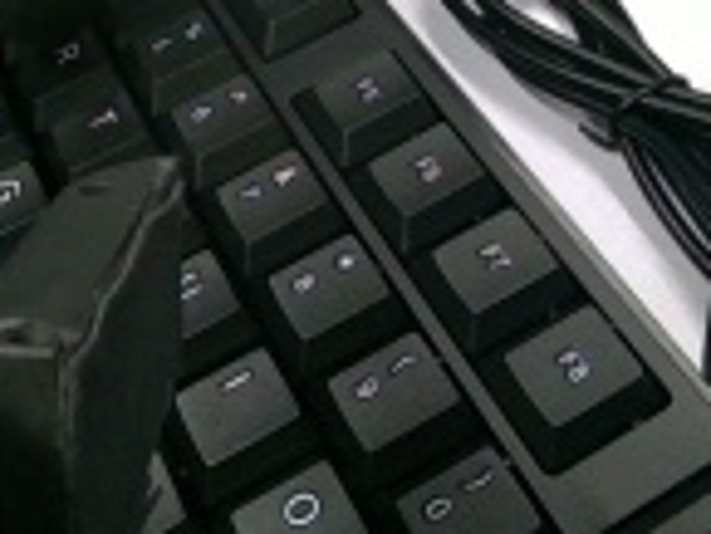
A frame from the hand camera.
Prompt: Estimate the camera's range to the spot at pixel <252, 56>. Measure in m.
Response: Roughly 0.18 m from the viewpoint.

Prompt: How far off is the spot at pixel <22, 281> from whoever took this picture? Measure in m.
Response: Roughly 0.08 m.

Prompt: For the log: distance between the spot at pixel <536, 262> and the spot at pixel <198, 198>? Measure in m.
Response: roughly 0.06 m

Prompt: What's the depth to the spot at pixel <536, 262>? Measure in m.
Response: Somewhere near 0.15 m.

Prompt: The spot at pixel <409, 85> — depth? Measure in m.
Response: It's roughly 0.17 m from the lens.

